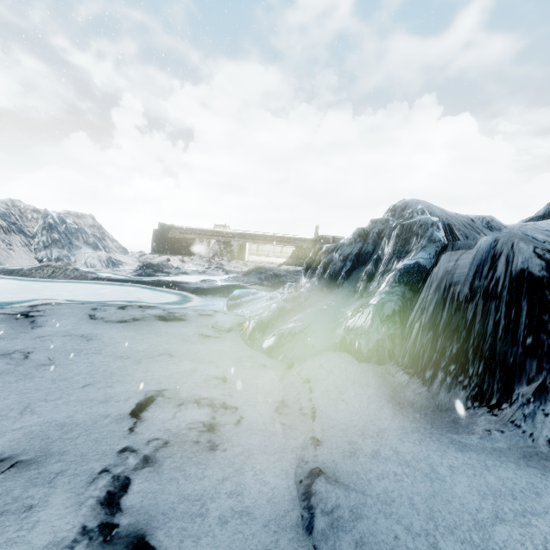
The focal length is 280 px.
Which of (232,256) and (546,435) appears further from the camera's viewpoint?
(232,256)

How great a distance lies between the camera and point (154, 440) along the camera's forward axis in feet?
11.7

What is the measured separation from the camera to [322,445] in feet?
12.4

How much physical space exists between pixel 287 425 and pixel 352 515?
5.56ft

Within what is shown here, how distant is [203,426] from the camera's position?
3960mm

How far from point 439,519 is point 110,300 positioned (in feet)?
50.0

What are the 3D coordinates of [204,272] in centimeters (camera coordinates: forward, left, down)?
(2850, 730, -24)

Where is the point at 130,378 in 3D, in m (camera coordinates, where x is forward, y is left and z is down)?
(5.40, 2.82, 2.03)

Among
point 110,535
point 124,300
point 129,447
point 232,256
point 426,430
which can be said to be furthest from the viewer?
point 232,256

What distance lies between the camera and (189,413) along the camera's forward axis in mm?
4238

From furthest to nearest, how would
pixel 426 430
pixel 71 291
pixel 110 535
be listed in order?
1. pixel 71 291
2. pixel 426 430
3. pixel 110 535

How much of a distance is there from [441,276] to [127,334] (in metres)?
8.14

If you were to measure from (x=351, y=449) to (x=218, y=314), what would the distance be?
7.68 m

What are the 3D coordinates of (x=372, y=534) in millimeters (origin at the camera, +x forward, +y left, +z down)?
(2451, -865, 2300)

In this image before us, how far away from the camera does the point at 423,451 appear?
3.32m

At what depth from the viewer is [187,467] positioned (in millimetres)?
3230

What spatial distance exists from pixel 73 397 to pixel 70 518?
2.69 m

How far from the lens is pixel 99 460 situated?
125 inches

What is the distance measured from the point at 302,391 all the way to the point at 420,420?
1.95m

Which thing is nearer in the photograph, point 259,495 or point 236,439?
point 259,495

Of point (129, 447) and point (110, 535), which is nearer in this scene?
point (110, 535)

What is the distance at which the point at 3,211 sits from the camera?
26583 millimetres

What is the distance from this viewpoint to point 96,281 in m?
18.1
